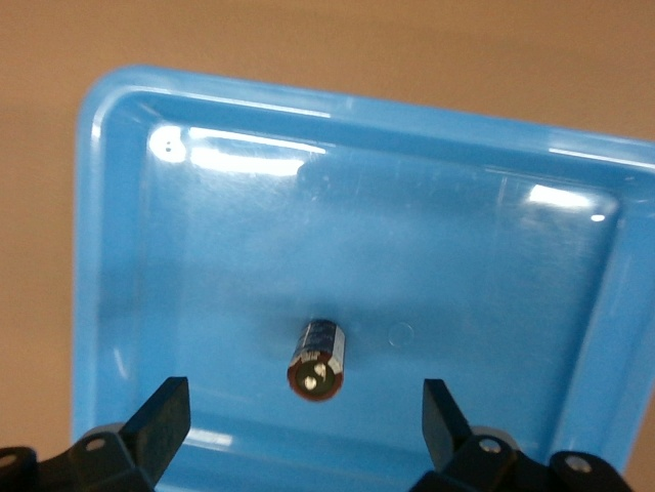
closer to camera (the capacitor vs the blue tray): capacitor
